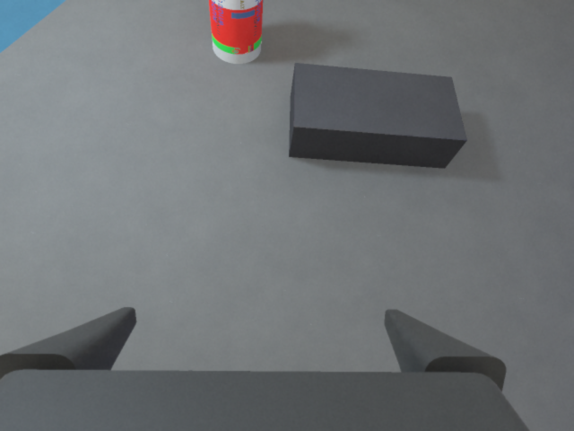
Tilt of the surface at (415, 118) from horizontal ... 0 degrees
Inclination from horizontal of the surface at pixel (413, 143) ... 90 degrees
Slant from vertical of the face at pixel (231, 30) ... 0 degrees
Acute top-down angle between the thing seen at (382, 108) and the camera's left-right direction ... 1 degree
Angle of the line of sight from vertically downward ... 28 degrees
